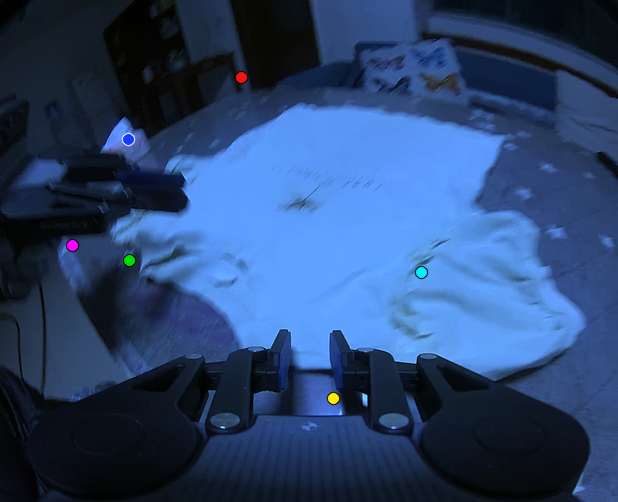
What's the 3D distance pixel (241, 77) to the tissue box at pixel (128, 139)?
about 2583 millimetres

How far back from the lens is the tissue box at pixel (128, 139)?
about 492 millimetres

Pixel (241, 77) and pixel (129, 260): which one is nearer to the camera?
pixel (129, 260)

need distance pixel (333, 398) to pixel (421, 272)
about 112 millimetres

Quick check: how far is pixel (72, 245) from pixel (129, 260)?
about 194 millimetres

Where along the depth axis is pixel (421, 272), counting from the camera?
about 206 millimetres

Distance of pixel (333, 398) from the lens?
about 162 millimetres

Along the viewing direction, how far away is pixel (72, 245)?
about 350 millimetres

